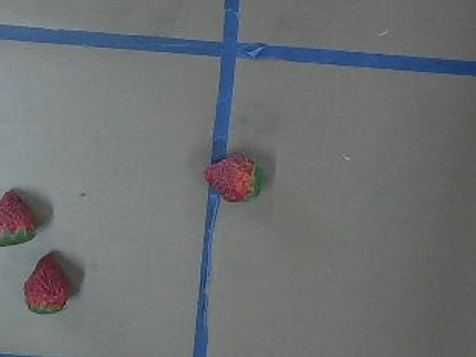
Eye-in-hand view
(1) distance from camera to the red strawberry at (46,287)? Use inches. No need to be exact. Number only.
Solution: 19
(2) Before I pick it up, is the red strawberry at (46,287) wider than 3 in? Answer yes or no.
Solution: no
